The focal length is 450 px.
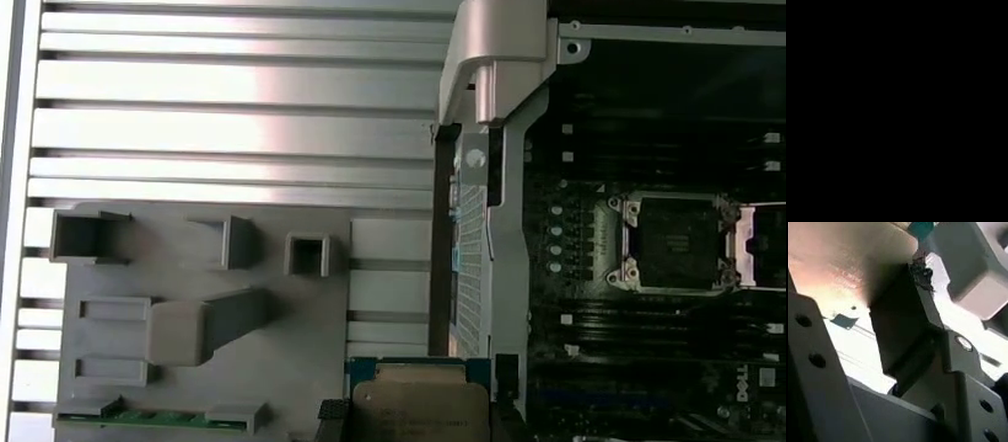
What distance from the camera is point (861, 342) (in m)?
0.465

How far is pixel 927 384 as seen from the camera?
11.6cm

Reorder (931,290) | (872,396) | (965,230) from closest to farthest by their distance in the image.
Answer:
(872,396)
(931,290)
(965,230)

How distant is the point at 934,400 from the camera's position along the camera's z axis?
0.350 feet

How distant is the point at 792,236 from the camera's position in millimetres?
135

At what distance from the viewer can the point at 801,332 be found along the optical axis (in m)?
0.080

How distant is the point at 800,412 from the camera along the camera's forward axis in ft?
0.221

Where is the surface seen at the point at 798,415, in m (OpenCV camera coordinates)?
(-0.015, 0.012, 0.067)

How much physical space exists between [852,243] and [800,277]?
0.067ft

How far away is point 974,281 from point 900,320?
0.400 ft

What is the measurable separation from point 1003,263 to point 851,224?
30.2 cm

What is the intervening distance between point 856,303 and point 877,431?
78 millimetres

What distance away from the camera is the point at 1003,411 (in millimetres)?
102

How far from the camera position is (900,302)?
14.5 cm

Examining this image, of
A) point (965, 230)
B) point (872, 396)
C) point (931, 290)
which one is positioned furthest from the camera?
point (965, 230)

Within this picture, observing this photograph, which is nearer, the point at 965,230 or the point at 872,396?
the point at 872,396

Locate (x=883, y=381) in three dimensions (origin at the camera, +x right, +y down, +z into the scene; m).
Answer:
(-0.017, 0.053, 0.506)

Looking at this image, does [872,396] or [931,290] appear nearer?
[872,396]

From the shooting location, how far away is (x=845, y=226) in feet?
0.442

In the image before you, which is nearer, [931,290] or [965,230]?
[931,290]

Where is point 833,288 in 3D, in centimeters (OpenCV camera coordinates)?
(-2.2, -1.4, 15.0)

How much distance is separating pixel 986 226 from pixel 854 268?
26.5cm

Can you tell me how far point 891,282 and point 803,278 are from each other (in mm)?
29
